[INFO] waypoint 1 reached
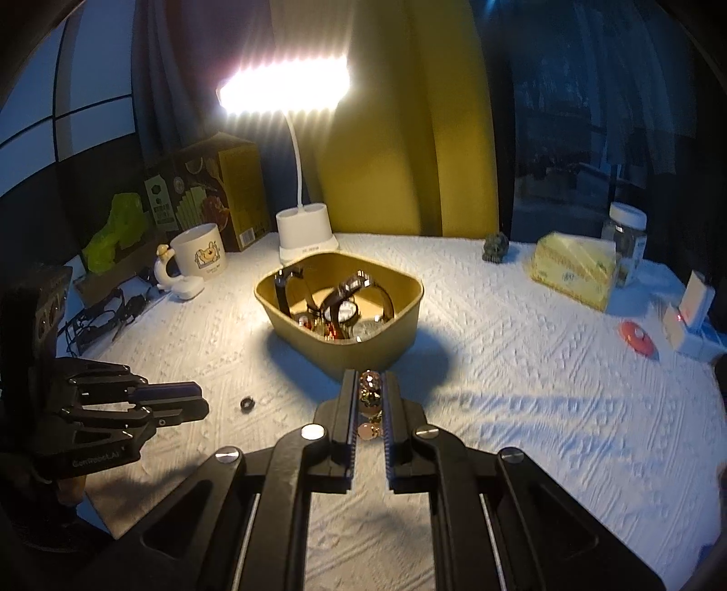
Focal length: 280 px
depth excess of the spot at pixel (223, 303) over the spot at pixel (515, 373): 5.9 inches
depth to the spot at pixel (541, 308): 11.0 inches
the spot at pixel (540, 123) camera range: 21.1 inches
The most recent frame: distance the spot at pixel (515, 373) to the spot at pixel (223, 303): 14.8 inches
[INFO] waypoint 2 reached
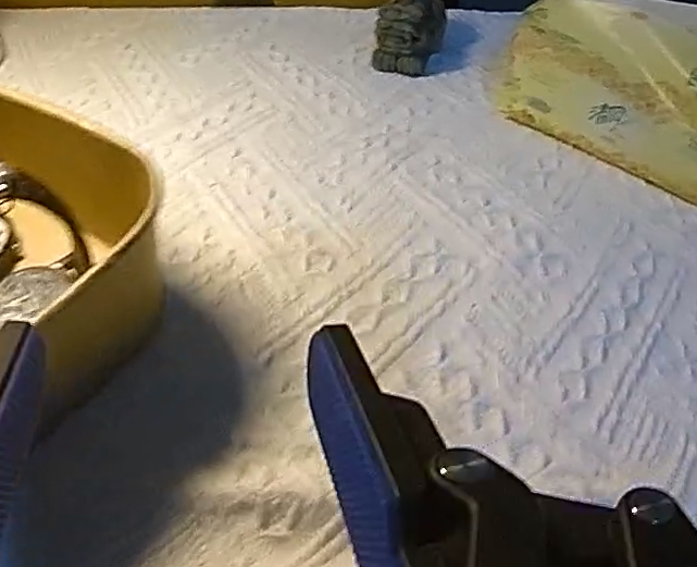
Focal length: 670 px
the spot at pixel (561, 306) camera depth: 9.5 inches
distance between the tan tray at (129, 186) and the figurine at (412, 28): 7.6 inches
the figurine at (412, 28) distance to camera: 13.3 inches
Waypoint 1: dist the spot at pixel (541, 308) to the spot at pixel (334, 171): 16.1 inches
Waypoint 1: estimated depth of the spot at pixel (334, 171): 18.5 inches
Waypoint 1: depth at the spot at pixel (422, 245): 18.0 inches
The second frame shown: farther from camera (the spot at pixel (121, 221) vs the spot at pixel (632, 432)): The spot at pixel (121, 221)
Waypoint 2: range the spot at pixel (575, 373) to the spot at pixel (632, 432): 1.2 inches
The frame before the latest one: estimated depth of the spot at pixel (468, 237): 18.5 inches
